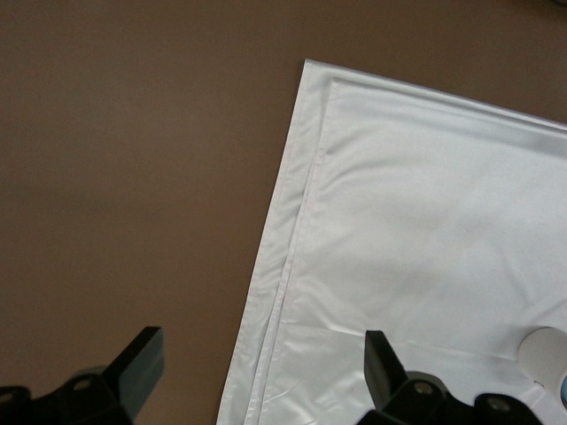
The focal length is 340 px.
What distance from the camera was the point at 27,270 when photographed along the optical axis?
19.69 inches

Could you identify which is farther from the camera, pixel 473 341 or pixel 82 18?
pixel 473 341

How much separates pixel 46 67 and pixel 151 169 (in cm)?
19.2

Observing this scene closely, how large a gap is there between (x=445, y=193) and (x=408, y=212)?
0.188 feet

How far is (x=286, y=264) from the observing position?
49.9cm

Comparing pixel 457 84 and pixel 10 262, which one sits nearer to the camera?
pixel 457 84

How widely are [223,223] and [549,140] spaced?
0.472 metres

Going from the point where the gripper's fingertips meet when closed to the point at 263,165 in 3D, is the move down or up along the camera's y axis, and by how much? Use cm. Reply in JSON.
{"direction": "up", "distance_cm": 13.4}

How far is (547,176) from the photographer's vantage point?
1.583 feet

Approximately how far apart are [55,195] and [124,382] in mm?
468

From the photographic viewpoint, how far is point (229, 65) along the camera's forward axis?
0.461 m

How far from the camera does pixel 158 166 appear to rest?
18.92 inches

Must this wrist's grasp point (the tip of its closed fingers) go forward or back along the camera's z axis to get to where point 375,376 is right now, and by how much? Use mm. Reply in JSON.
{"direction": "back", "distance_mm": 32}

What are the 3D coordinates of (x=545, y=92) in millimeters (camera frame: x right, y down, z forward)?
(354, -169, 466)

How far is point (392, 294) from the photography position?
508 millimetres

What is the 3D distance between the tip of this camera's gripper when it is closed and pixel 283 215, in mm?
331

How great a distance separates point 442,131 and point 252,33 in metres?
0.290

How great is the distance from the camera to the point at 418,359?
0.524 meters

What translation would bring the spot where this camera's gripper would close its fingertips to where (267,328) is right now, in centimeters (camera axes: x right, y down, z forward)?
(-1.7, 10.7, 35.1)

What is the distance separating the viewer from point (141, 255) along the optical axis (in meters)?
0.499

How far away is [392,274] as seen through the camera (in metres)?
0.503

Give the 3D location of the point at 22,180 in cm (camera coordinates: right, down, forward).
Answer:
(-37.3, -5.1, 48.1)

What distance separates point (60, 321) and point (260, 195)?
0.359 meters

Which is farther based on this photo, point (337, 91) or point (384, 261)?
point (384, 261)

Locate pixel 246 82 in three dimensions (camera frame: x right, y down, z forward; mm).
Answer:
(-54, -181, 464)
